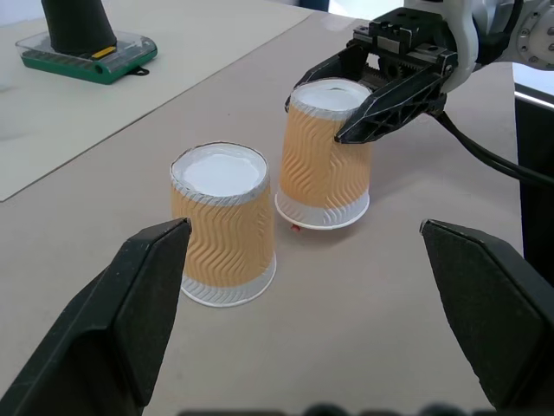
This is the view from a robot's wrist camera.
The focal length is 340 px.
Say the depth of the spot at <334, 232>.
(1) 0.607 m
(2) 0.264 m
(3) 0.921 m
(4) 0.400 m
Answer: (2)
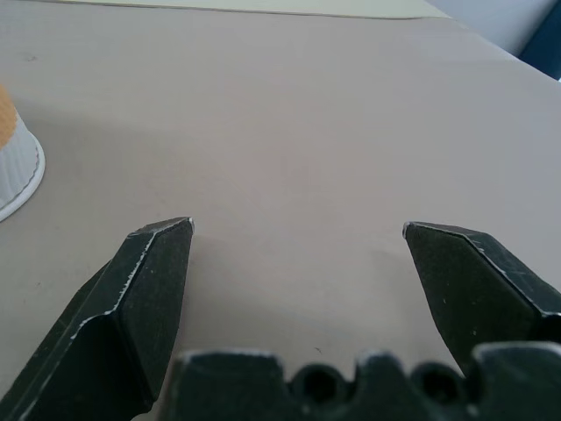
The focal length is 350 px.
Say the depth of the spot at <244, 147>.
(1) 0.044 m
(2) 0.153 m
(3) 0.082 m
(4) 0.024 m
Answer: (2)
